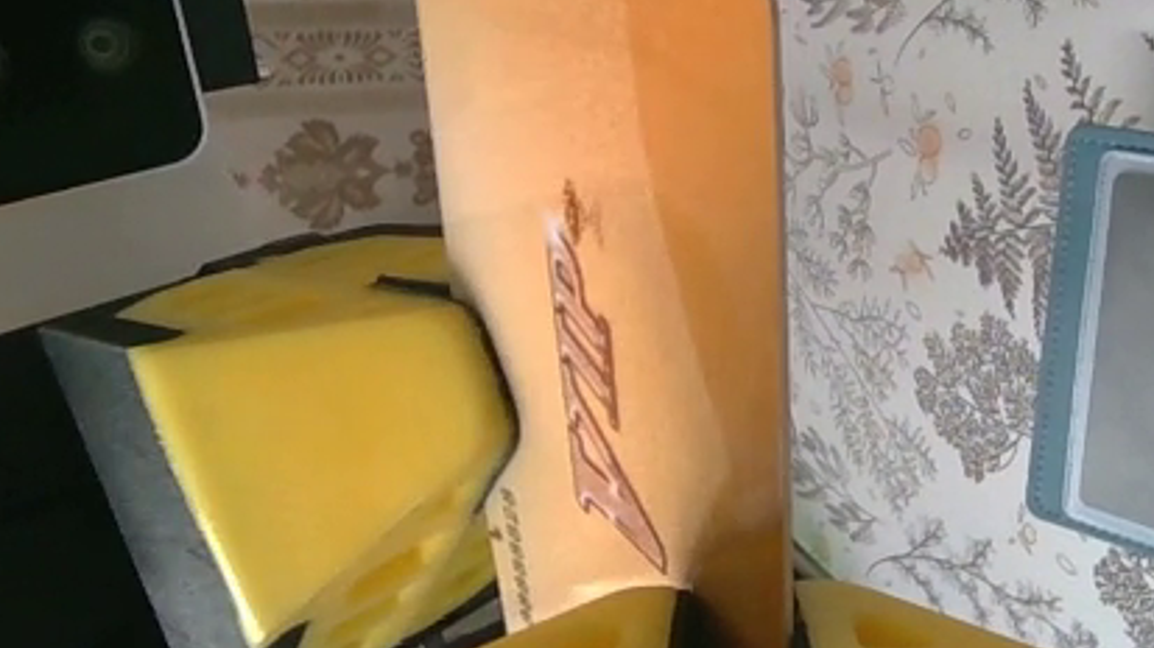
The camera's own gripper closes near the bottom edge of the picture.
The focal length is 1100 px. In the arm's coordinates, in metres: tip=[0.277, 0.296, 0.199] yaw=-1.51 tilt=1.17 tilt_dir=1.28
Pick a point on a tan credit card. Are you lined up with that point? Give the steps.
Tan credit card: at (599, 90)
Spot straight below the gripper: (737, 632)
Error right in the image: about -0.005 m
Error up in the image: about 0.046 m
Image right, in the arm's axes = (cos(yaw), sin(yaw)) = (cos(-1.51), sin(-1.51)) = (0.061, -0.998)
Image up, in the arm's axes = (-sin(yaw), cos(yaw)) = (0.998, 0.061)
Move = error right * image right + error up * image up = -0.005 * (0.061, -0.998) + 0.046 * (0.998, 0.061) = (0.046, 0.008) m
Goal = tip + move = (0.277, 0.296) + (0.046, 0.008) = (0.323, 0.304) m
Length of the move = sqrt(0.046^2 + 0.008^2) = 0.047 m
Lined up (within 0.02 m)? 0.047 >= 0.02, so no
